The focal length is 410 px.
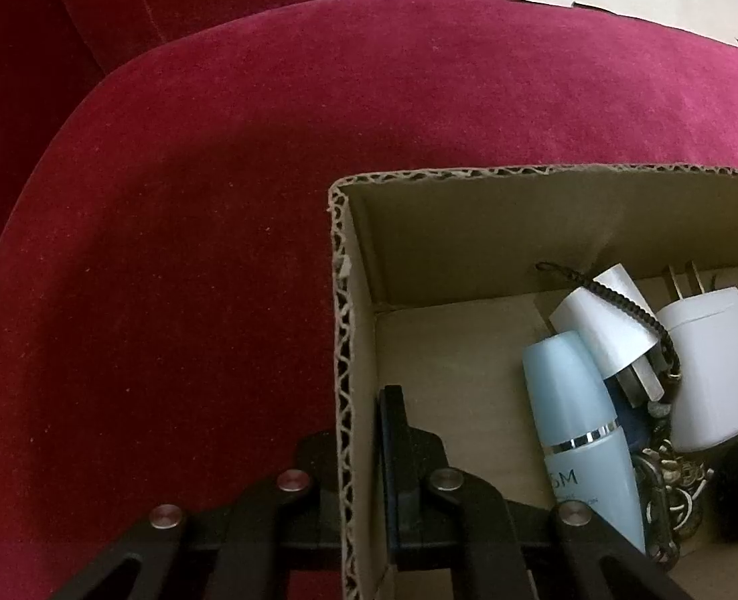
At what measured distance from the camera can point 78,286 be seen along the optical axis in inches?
6.85

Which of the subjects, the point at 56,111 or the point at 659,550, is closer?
the point at 659,550

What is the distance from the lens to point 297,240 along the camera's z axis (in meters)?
0.166

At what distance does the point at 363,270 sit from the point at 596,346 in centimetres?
7.4

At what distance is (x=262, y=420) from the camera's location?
136 mm

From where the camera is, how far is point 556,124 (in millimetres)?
179

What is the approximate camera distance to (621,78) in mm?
191

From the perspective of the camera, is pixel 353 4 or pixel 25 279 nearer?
pixel 25 279

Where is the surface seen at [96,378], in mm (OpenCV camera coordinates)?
(-120, 35, 150)

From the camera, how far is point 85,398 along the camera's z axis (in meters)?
0.147

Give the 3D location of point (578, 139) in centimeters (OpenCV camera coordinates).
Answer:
(10.3, -7.8, 17.3)

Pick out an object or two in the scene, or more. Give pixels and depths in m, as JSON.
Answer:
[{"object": "smaller white plug", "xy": [606, 325], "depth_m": 0.111}, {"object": "light blue bottle", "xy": [580, 432], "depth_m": 0.101}, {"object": "white charger", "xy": [714, 365], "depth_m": 0.098}, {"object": "open cardboard box", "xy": [352, 365], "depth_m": 0.077}]

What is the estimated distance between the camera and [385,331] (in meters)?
0.142

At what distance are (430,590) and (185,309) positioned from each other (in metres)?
0.140

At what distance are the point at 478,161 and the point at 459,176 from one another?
96 millimetres

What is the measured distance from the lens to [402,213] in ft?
0.322

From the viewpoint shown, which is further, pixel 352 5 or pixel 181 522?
pixel 352 5

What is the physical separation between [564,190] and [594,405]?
0.061 meters
